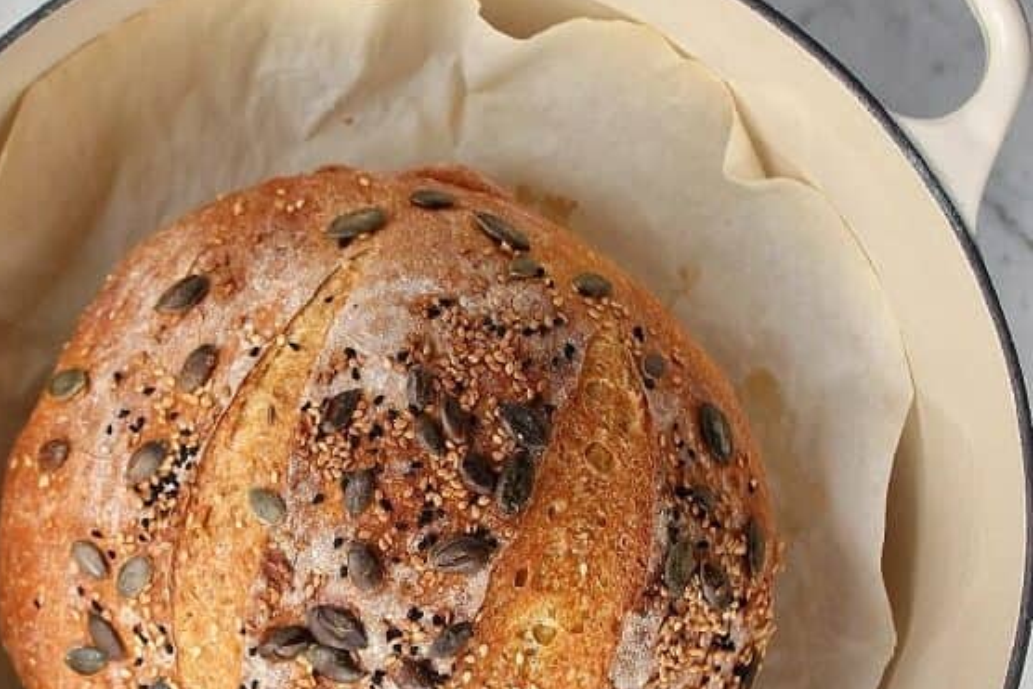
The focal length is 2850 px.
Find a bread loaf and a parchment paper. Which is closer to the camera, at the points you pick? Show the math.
Bread loaf: pixel (383, 543), depth: about 62.3 cm
Parchment paper: pixel (391, 112), depth: about 70.4 cm
Comparison: 62.3 < 70.4
Closer to the camera: bread loaf
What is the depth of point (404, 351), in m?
0.627
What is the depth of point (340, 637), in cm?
62.3
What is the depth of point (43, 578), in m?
0.652
